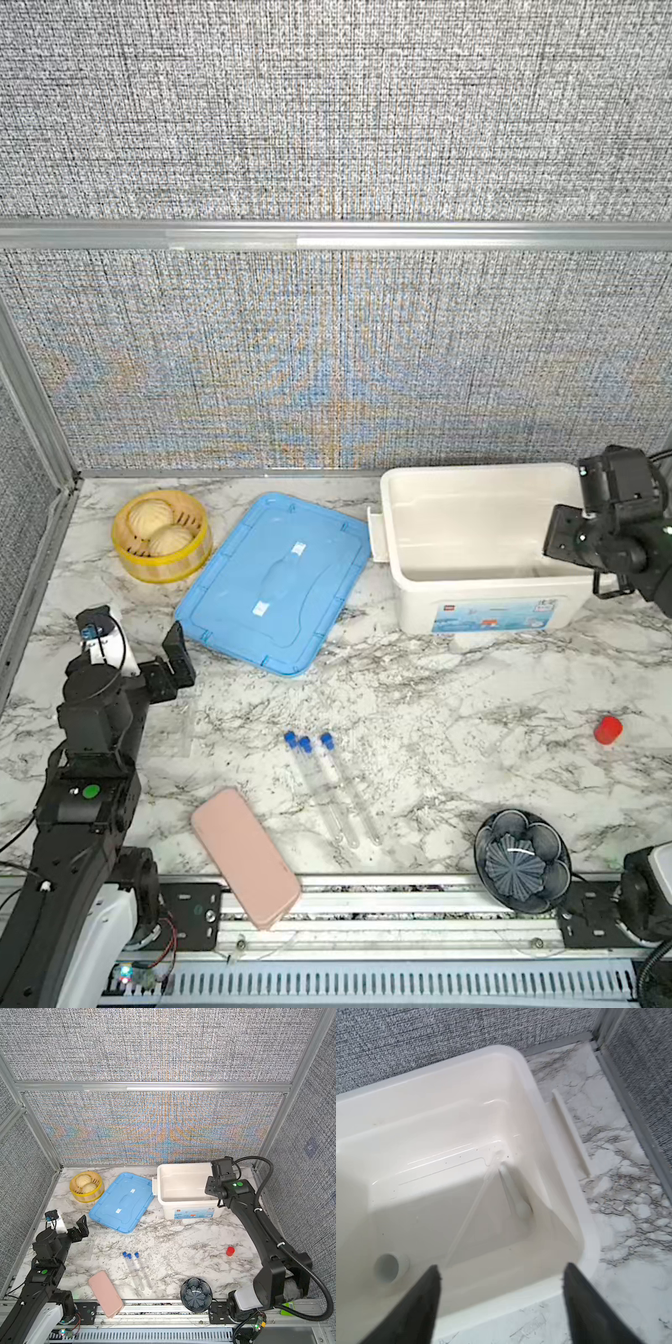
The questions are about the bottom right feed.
Measured at the fingertips, my distance to the small white mortar at pixel (389, 1267) is 0.269m.
The white pestle at pixel (513, 1194) is located 0.239m from the end effector's fingertips.
